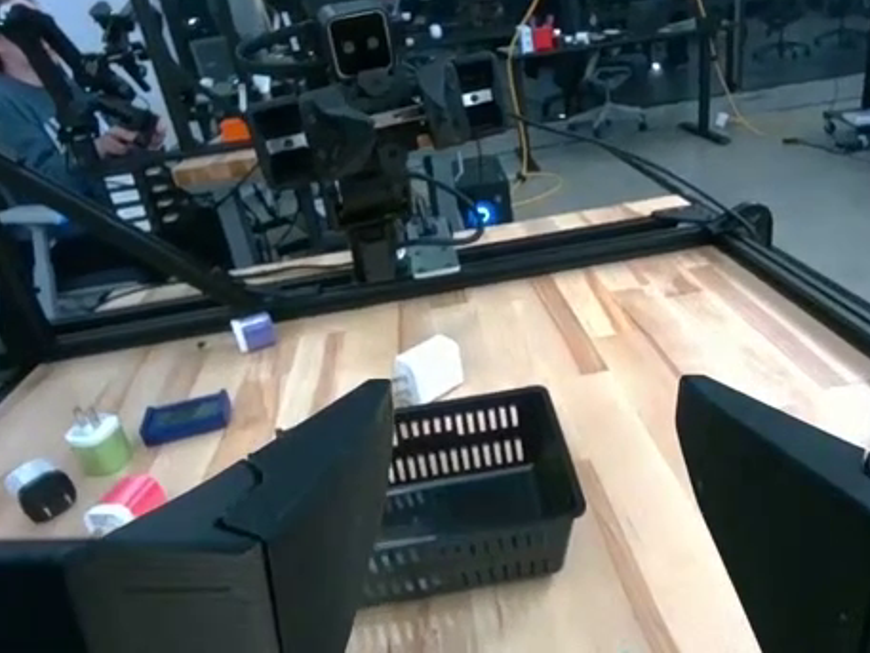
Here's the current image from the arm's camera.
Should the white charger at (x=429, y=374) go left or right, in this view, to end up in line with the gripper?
right
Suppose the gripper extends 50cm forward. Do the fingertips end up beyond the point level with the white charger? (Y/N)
Y
